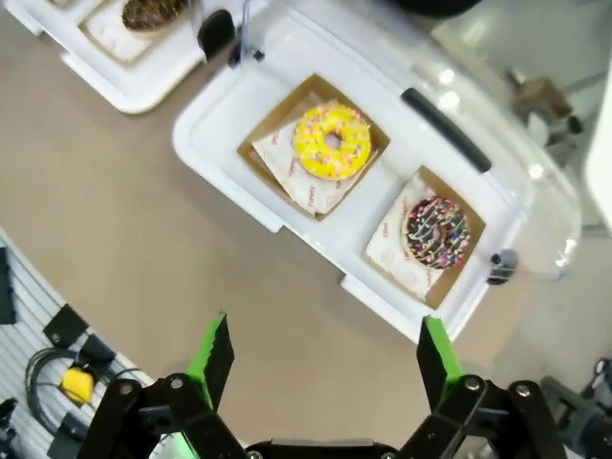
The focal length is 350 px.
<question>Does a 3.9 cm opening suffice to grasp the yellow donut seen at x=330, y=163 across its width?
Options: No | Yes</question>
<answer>No</answer>
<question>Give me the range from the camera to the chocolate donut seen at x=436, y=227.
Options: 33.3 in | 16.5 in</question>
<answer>16.5 in</answer>
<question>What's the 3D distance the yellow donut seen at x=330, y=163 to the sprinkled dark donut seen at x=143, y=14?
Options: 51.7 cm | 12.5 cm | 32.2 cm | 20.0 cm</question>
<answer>32.2 cm</answer>
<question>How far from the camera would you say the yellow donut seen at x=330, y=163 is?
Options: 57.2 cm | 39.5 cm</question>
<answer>39.5 cm</answer>
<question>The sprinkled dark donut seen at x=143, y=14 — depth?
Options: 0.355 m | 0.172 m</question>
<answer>0.355 m</answer>
